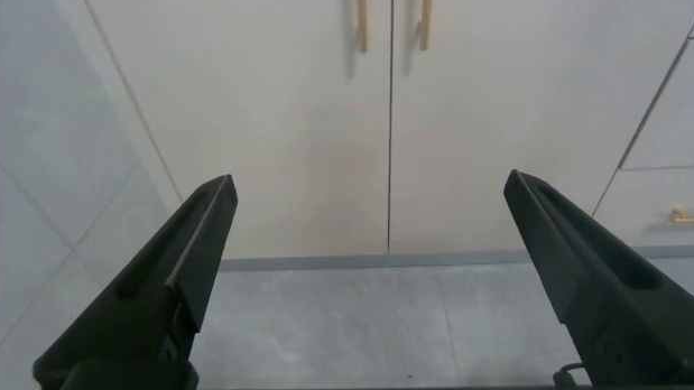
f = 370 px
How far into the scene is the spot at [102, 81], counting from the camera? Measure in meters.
Looks like 0.546 m.
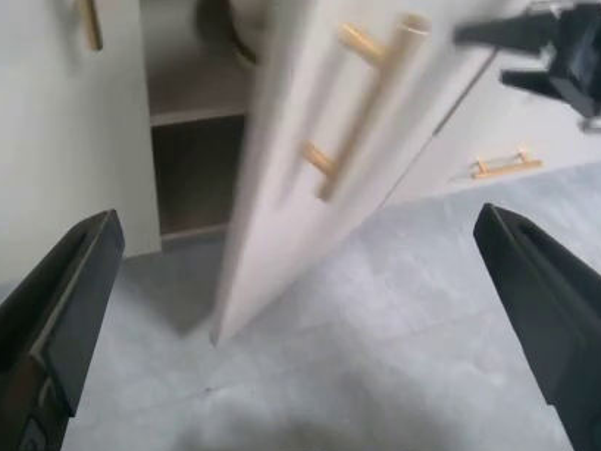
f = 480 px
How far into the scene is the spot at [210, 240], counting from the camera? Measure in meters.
Looks like 0.897 m.
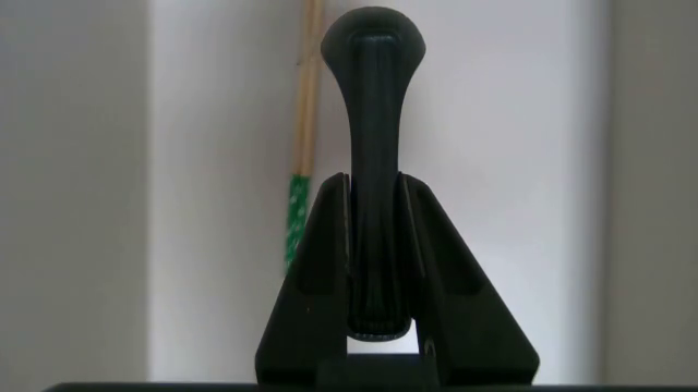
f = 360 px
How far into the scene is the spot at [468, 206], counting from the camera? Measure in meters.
Looks like 0.272 m.
